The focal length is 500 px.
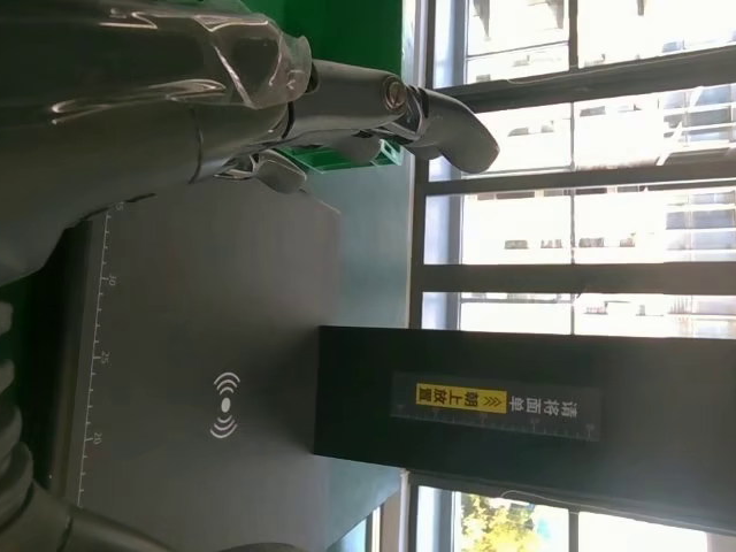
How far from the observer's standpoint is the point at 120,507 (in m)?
0.301

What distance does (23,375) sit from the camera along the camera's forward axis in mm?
270

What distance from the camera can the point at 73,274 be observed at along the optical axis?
0.901 feet

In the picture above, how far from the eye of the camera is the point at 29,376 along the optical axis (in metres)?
0.270

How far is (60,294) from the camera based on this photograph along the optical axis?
0.273 m
